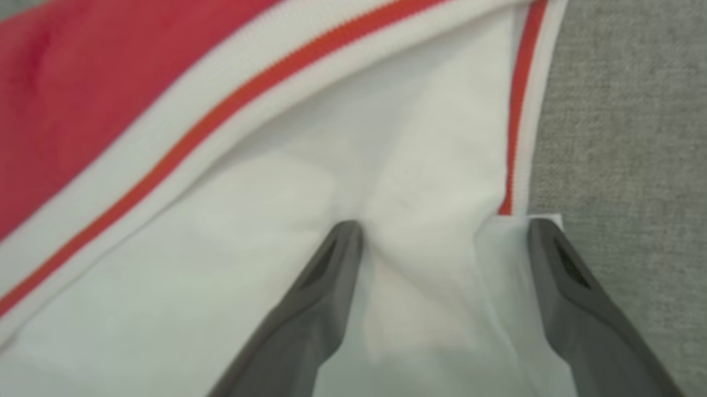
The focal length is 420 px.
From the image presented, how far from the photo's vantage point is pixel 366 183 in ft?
0.340

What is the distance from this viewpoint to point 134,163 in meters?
0.110

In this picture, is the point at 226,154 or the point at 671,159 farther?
the point at 226,154

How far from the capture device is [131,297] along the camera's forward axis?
0.117 m

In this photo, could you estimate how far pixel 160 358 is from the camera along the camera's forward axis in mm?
115

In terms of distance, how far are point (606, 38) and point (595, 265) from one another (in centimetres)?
5.1

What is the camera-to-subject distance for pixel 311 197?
0.107 metres

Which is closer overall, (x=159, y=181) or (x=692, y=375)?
(x=692, y=375)

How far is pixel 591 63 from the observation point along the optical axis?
0.087 m

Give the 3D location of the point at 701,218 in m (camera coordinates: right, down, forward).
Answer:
(0.075, 0.004, 0.080)

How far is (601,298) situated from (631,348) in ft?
0.038

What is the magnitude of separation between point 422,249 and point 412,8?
52mm

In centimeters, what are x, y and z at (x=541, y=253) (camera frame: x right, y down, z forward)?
(3.9, 1.2, 8.4)

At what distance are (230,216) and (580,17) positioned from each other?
9.5 centimetres

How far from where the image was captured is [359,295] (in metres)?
0.105

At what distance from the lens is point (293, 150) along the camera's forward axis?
0.107 metres

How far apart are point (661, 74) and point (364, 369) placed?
3.84 inches

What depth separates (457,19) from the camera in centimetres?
8.5

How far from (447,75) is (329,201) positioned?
0.135 ft

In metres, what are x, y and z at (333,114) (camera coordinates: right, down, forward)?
(-0.005, -0.020, 0.103)

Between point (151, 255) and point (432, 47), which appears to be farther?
point (151, 255)
